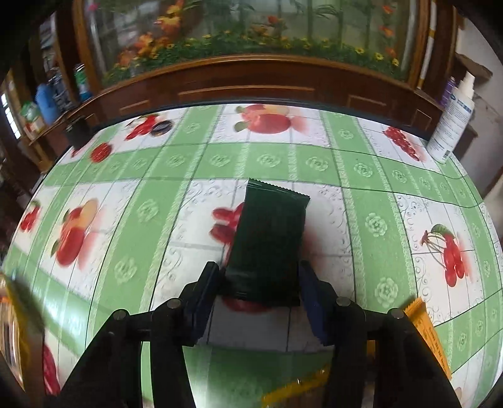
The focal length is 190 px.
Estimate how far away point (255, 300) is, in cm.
11.3
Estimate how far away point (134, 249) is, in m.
0.135
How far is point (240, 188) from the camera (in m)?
0.167
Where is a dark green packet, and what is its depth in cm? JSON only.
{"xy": [261, 272], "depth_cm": 11.5}
